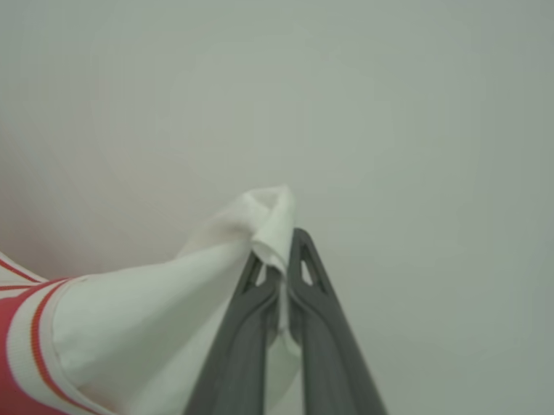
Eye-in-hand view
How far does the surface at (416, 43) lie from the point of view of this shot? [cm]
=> about 23.8 centimeters
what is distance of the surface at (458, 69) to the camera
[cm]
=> about 23.9 centimeters
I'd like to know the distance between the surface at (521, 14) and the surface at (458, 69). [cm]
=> about 5.0 centimeters
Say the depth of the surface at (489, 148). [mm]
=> about 247 millimeters
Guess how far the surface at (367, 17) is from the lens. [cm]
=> about 23.8 centimeters
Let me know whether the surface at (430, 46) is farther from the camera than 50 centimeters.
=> no
